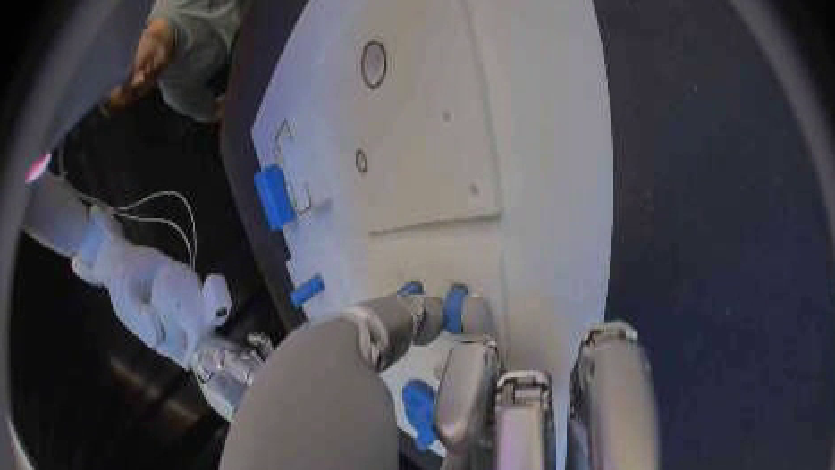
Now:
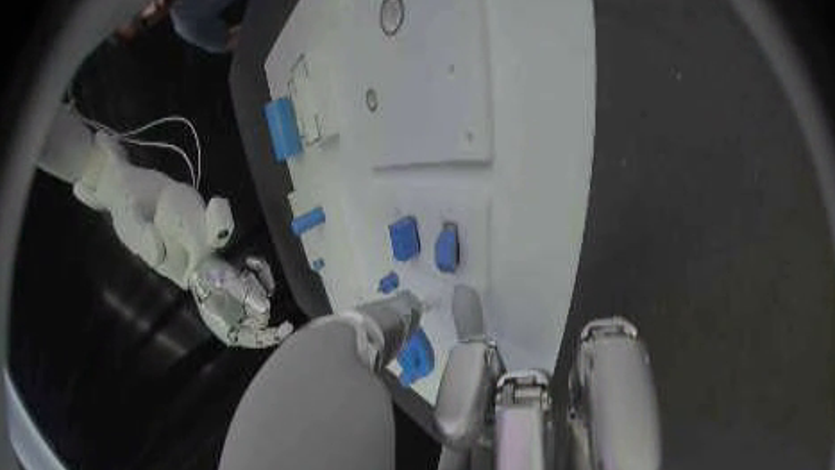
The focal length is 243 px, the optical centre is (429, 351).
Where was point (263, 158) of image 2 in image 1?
[258, 227]
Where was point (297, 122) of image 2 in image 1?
[287, 190]
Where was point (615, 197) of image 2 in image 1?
[640, 234]
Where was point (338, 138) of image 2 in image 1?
[330, 204]
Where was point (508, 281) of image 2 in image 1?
[529, 340]
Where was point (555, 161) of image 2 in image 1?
[572, 205]
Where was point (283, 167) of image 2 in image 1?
[278, 235]
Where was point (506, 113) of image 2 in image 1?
[512, 157]
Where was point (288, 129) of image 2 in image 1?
[279, 198]
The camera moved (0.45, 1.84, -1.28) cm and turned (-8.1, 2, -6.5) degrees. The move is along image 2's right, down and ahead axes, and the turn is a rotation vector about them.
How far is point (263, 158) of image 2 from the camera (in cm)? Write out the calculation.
Match in image 1: (258, 227)
Lens distortion: too large to triangulate
Depth ≈ 34.6 cm
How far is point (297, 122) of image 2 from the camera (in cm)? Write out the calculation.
Match in image 1: (287, 190)
Lens distortion: too large to triangulate
Depth ≈ 20.6 cm
